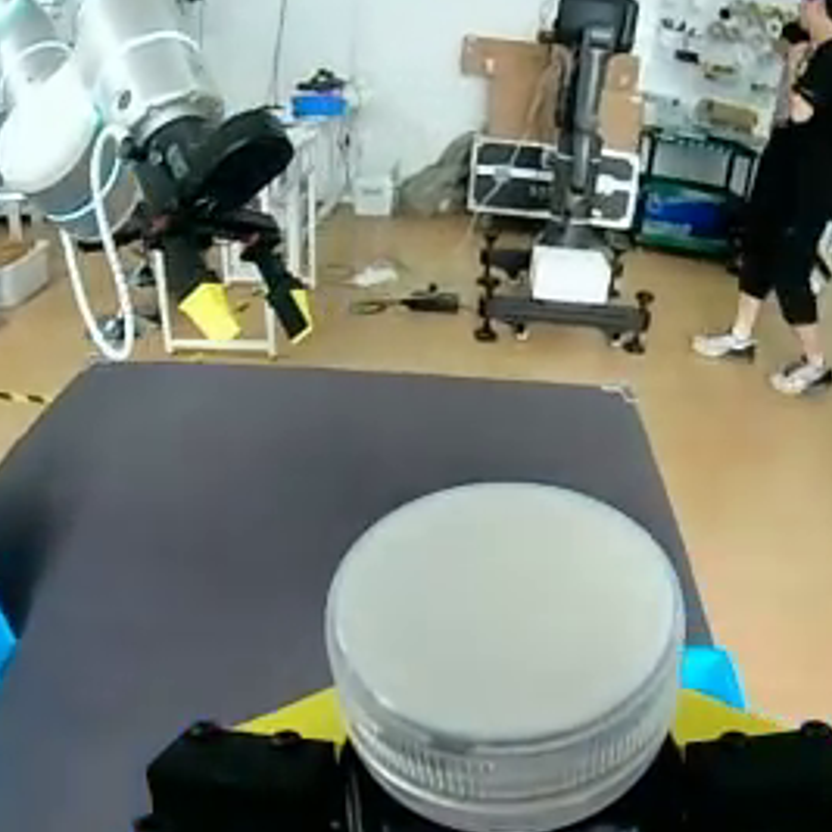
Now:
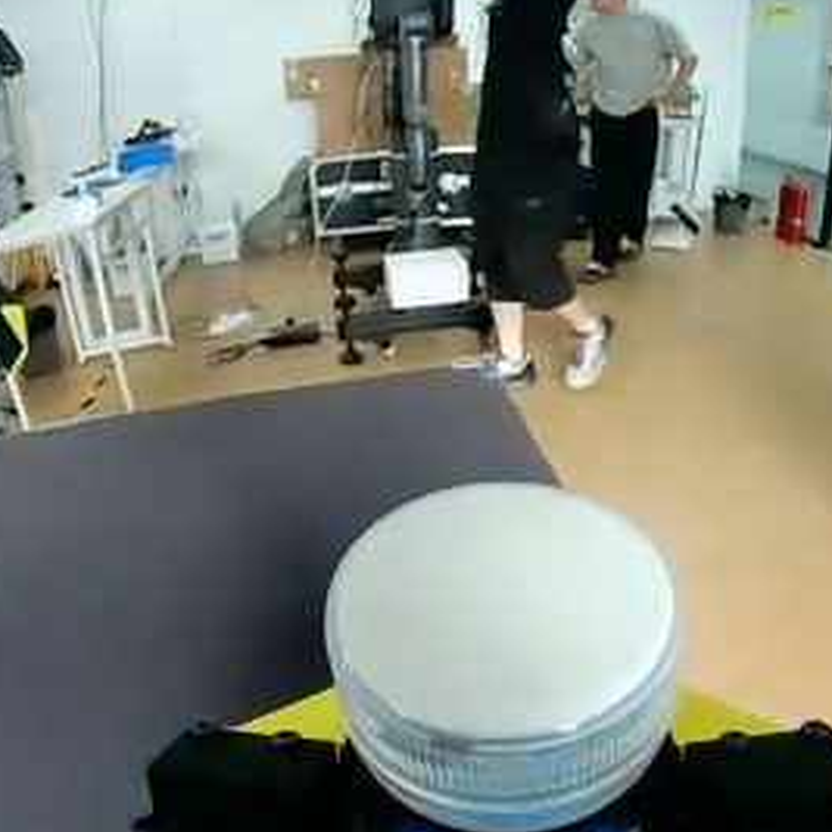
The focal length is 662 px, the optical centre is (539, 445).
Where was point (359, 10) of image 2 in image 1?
[547, 12]
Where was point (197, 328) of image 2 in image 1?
[343, 276]
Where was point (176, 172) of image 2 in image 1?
[343, 124]
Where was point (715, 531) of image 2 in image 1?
[783, 565]
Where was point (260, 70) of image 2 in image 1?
[437, 39]
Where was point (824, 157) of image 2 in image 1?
out of view
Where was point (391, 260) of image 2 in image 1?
[538, 251]
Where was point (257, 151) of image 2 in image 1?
[423, 116]
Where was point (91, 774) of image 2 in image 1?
[297, 640]
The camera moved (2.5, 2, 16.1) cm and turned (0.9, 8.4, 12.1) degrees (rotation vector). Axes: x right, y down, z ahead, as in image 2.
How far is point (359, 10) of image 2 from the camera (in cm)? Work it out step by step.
Match in image 1: (547, 12)
Lens distortion: too large to triangulate
Estimated depth ≈ 322.6 cm
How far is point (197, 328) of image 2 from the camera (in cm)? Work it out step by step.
Match in image 1: (343, 276)
Lens distortion: too large to triangulate
Estimated depth ≈ 257.7 cm
